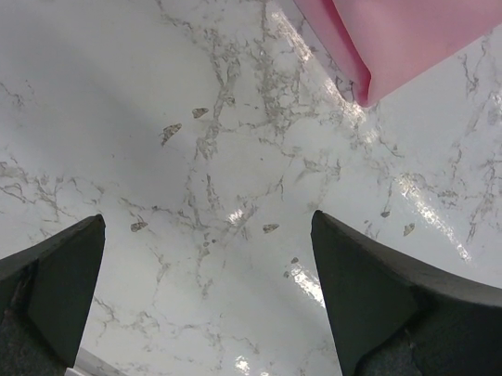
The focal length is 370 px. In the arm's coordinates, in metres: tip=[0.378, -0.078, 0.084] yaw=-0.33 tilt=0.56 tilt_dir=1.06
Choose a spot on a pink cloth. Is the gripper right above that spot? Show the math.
Pink cloth: at (389, 13)
Spot straight below the gripper: (193, 169)
Error right in the picture ≈ 0.095 m
Error up in the picture ≈ 0.084 m
Picture right, in the arm's axes = (cos(yaw), sin(yaw)) = (cos(-0.33), sin(-0.33)) = (0.946, -0.324)
Picture up, in the arm's axes = (-sin(yaw), cos(yaw)) = (0.324, 0.946)
Move = error right × picture right + error up × picture up = 0.095 × (0.946, -0.324) + 0.084 × (0.324, 0.946) = (0.117, 0.049) m
New position = tip + move = (0.378, -0.078) + (0.117, 0.049) = (0.495, -0.029) m
Length of the move = √(0.117² + 0.049²) = 0.127 m
Lined up (within 0.02 m)? 0.127 ≥ 0.02, so no
